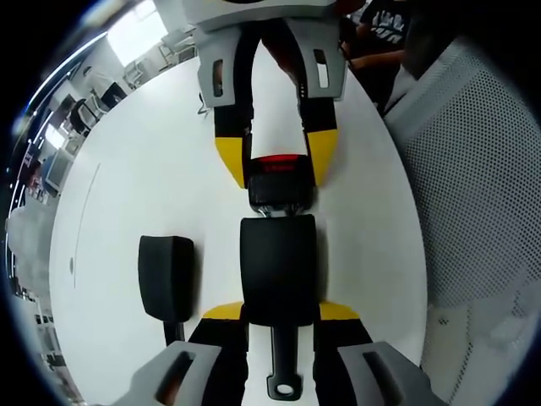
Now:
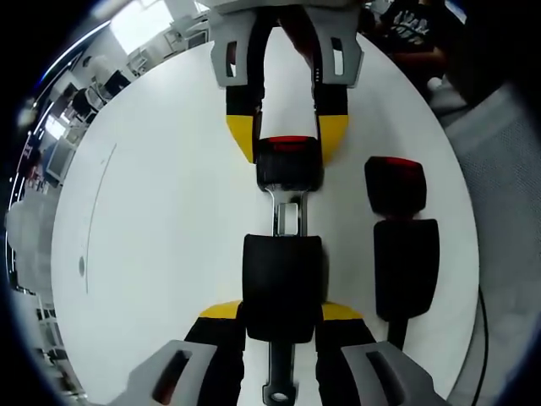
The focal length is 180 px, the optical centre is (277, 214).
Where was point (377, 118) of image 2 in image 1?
[285, 117]
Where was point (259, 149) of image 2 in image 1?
moved
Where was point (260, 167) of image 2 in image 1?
moved
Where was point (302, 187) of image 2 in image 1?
moved
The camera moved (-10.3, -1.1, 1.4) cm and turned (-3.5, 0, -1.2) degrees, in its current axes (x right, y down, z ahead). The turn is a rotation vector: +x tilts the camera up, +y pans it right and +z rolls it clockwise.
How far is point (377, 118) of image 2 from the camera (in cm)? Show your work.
Same point in image 1: (285, 117)
Lens distortion: too large to triangulate
Depth ≈ 16.1 cm
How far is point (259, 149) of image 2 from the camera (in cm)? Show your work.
Same point in image 1: it moved, so can't triangulate
Depth ≈ 13.7 cm
